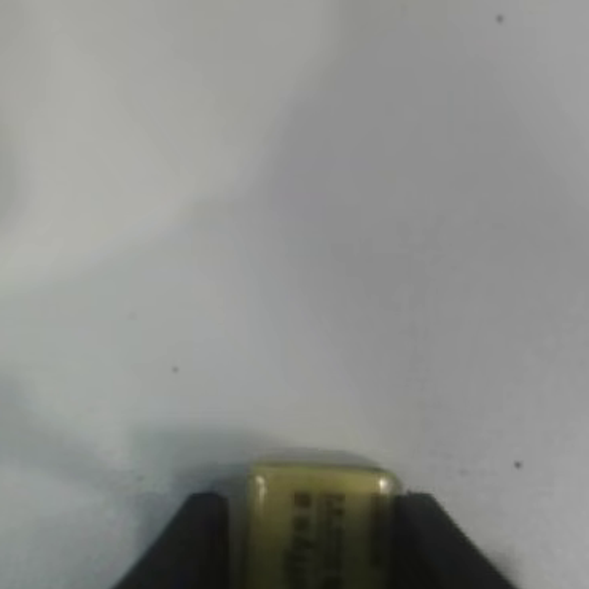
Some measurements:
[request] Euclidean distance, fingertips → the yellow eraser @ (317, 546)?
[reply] Roughly 1.0 cm.
